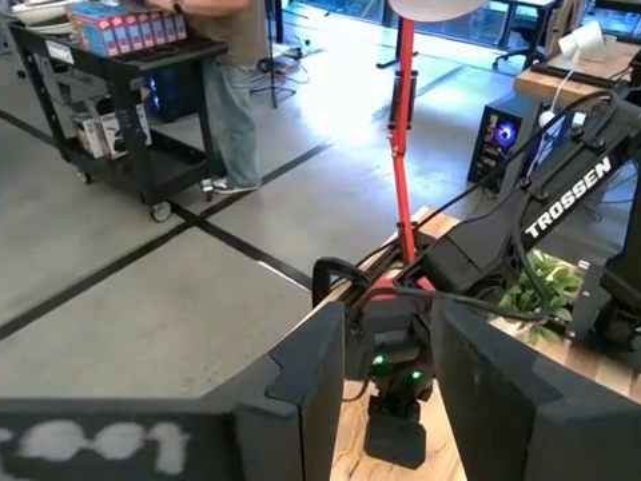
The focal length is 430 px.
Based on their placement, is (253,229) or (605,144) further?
(253,229)

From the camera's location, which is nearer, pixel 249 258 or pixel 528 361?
pixel 528 361

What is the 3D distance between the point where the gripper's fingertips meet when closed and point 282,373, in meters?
0.047

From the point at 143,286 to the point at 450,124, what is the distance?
103.67 inches

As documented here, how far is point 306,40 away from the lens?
5.004 meters

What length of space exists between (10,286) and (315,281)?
180.3 centimetres

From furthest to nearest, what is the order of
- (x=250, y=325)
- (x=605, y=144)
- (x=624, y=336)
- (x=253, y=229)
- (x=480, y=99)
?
(x=480, y=99)
(x=253, y=229)
(x=250, y=325)
(x=624, y=336)
(x=605, y=144)

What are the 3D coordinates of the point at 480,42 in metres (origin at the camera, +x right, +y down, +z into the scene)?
(1.895, -2.352, 4.997)

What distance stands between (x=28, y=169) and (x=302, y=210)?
174.1cm

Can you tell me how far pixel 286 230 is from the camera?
7.659 feet

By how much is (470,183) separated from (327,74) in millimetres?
2330

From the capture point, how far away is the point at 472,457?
7.8cm

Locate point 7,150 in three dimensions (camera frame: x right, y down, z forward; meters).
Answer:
(-2.043, -0.590, 2.972)

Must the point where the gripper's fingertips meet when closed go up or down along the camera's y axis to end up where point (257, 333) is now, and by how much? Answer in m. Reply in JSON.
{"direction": "down", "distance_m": 0.358}

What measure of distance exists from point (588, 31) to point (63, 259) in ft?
8.310

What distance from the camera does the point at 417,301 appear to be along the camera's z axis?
0.395 m

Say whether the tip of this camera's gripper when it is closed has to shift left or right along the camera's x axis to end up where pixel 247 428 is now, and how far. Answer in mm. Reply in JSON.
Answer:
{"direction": "left", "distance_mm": 24}

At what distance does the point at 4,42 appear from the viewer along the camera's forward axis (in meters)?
4.606

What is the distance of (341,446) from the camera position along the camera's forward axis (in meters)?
0.520

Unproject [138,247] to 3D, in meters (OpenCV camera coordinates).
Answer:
(-0.892, 0.037, 2.194)

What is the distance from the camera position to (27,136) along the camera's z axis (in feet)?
10.307

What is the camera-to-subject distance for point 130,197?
100.38 inches

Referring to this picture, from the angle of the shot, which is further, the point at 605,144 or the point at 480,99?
the point at 480,99

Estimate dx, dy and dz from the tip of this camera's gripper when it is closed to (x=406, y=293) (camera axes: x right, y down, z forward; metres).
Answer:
(0.062, 0.029, 0.288)

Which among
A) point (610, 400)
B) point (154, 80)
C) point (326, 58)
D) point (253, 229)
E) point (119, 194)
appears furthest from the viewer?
point (326, 58)

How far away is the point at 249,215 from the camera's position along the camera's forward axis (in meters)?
2.431

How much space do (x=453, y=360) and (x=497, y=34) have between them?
5.692m
